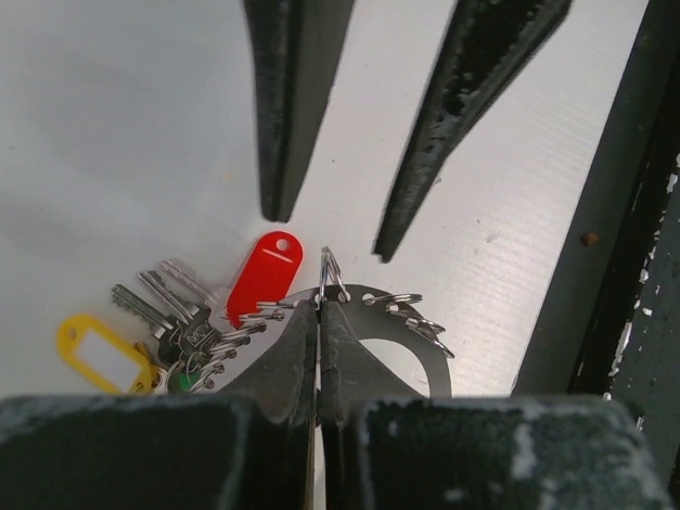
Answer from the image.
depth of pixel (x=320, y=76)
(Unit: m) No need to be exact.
0.10 m
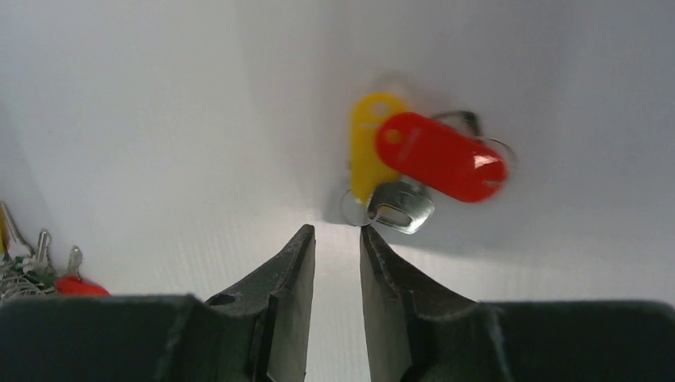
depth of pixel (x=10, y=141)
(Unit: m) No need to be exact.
0.21 m
